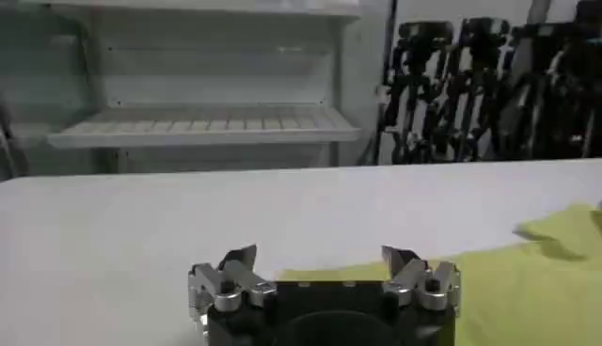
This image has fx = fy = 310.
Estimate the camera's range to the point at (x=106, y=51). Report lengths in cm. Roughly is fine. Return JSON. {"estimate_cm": 111}
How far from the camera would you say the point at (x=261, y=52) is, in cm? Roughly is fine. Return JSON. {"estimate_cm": 119}
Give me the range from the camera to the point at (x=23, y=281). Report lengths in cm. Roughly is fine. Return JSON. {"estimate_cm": 27}
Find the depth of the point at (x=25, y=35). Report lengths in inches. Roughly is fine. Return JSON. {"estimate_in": 32}
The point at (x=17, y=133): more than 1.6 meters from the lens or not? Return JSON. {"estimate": false}
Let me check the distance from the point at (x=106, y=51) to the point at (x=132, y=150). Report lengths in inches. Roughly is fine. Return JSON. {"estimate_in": 15}
